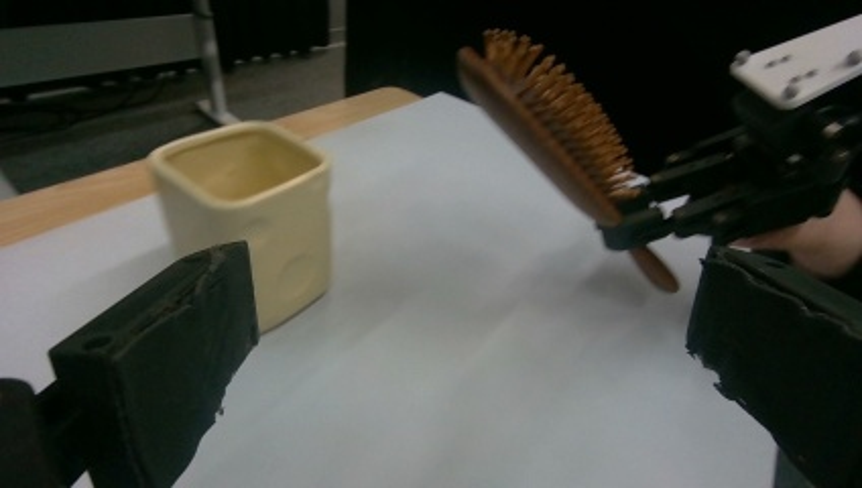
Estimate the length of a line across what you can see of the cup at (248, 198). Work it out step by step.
Actual size ≈ 13.3 cm
Endpoints: (228, 127), (283, 323)
Size in the image = √((283 − 228)² + (323 − 127)²) = 204 px
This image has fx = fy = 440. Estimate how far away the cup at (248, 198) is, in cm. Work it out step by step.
Distance = focal length × actual size ÷ size in the image = 440 × 13.3 ÷ 204 = 28.7 cm
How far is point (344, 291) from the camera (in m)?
0.339
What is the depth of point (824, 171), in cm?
24.4
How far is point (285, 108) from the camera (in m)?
1.898
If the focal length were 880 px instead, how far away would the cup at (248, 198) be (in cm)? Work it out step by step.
Distance = focal length × actual size ÷ size in the image = 880 × 13.3 ÷ 204 = 57.4 cm
